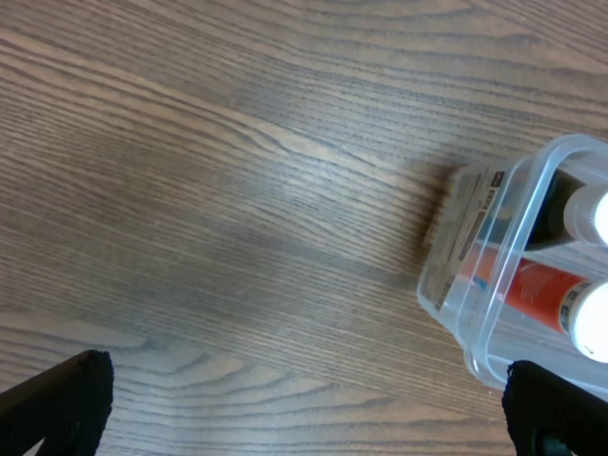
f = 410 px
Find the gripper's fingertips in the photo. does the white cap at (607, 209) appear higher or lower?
higher
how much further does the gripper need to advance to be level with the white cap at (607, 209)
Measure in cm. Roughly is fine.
10
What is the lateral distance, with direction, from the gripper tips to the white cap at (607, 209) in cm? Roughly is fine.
right: 14
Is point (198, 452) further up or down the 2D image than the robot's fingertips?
down
